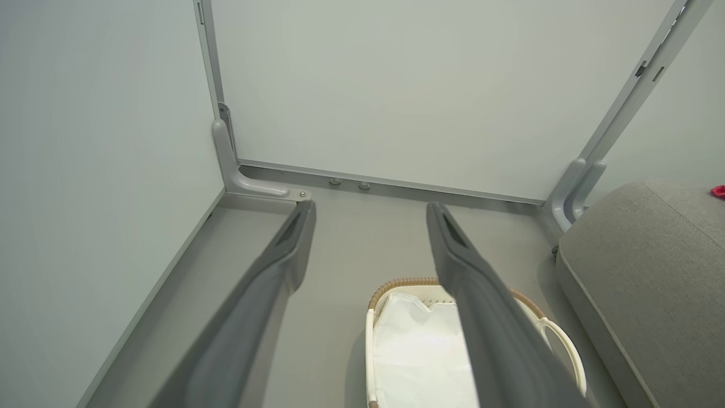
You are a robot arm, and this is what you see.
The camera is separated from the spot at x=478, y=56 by sixty centimetres.
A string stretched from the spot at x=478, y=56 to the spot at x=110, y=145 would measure sixty-nine centimetres.
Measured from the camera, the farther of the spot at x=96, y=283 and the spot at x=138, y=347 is the spot at x=138, y=347.
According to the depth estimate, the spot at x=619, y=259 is forty-eight centimetres from the camera.
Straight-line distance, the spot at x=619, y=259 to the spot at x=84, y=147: eighty-three centimetres.
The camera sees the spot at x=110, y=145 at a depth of thirty-three centimetres.
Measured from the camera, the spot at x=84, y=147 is thirty centimetres away.
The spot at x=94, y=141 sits thirty-one centimetres from the camera.
